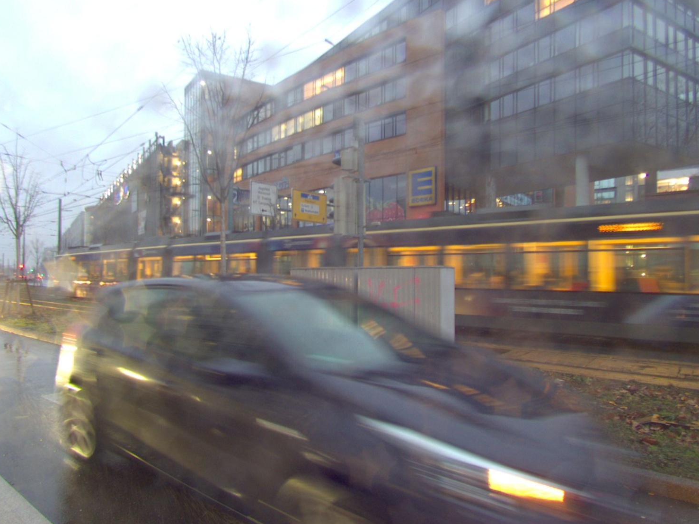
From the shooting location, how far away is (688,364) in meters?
10.3

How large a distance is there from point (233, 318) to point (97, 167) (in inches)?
786

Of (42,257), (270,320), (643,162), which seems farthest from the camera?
(42,257)

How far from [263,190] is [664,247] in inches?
920

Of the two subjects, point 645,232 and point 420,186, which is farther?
point 420,186

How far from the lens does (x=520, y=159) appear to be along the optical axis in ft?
122

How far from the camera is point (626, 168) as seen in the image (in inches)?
1544

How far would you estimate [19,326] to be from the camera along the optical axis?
477 inches

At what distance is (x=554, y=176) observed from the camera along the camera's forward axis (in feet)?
137

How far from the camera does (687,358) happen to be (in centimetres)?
1018

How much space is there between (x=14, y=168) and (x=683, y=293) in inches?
841

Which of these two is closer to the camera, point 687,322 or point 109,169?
point 687,322

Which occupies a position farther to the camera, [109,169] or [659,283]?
[109,169]

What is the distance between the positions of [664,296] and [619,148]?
26482 millimetres

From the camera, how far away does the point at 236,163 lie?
27.0 feet

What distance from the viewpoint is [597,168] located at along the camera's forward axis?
130 ft

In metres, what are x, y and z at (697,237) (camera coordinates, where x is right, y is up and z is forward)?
(7.09, 0.49, 10.44)

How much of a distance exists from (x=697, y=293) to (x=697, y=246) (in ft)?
3.08

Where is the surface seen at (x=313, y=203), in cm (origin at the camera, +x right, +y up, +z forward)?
(-267, 412, 3402)

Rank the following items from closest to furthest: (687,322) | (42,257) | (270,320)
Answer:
(270,320) < (687,322) < (42,257)

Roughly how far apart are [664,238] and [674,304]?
138cm

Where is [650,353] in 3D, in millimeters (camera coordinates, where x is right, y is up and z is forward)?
(6360, -1897, 10713)

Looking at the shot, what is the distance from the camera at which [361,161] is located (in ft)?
30.3
